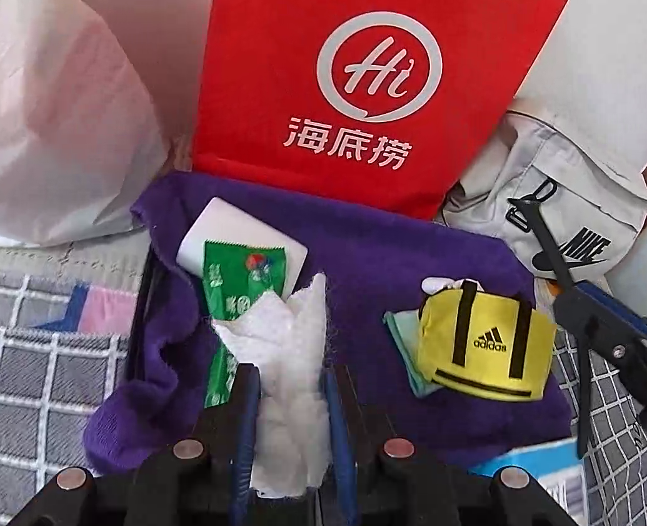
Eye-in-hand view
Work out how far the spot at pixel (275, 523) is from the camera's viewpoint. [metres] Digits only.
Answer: 0.141
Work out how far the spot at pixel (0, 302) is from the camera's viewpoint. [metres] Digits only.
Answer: 0.197
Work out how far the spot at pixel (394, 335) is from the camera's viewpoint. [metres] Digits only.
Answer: 0.289
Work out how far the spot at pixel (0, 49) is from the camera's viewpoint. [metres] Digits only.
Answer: 0.100
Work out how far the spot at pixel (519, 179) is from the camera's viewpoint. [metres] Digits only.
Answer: 0.343
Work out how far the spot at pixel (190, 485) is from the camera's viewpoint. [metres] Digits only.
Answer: 0.066
